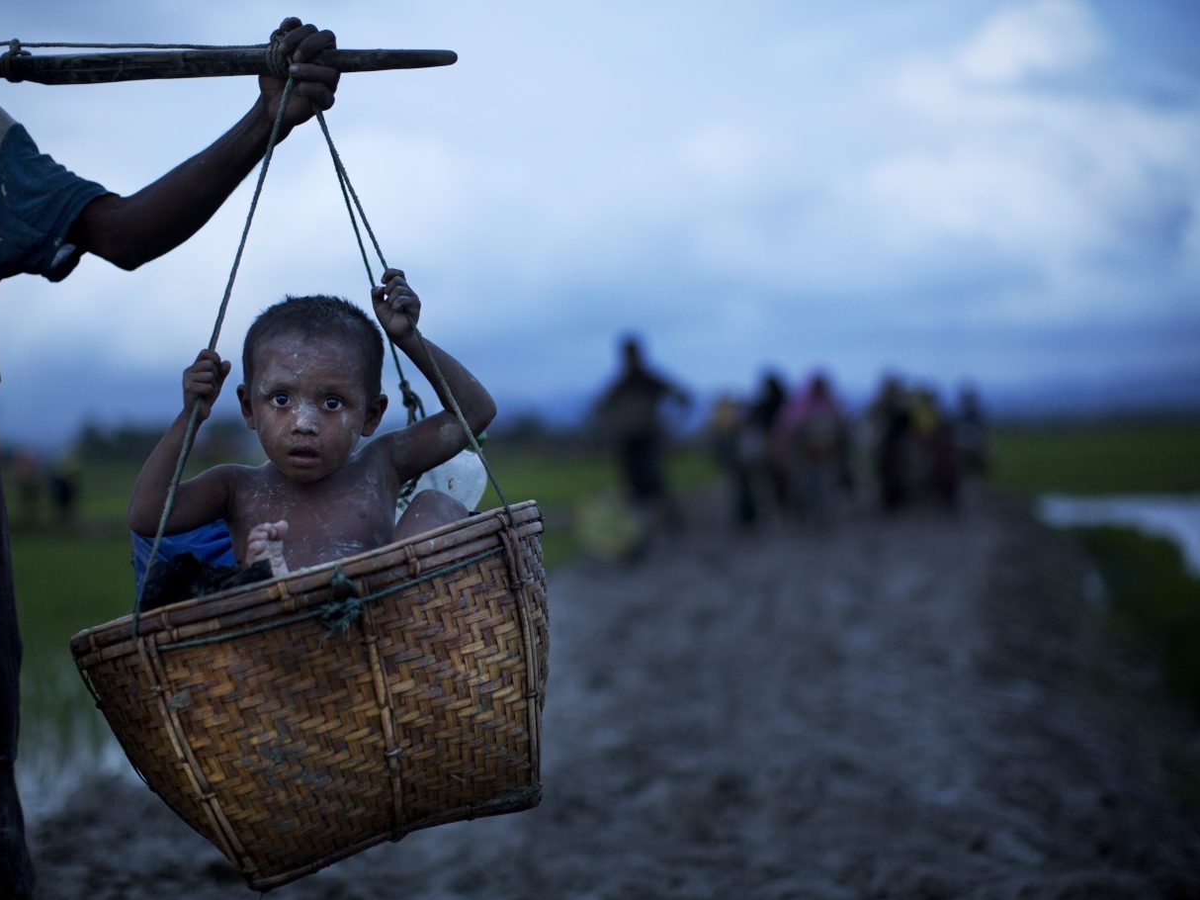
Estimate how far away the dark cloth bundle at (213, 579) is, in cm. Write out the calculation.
Edges: (140, 594), (269, 562)
Actual size ≈ 23.0 cm
Apparent size = √((269 - 140)² + (594 - 562)²) = 133 px
Focal length ≈ 1250 px
Depth = focal length × actual size / apparent size = 1250 × 23.0 / 133 = 216.2 cm
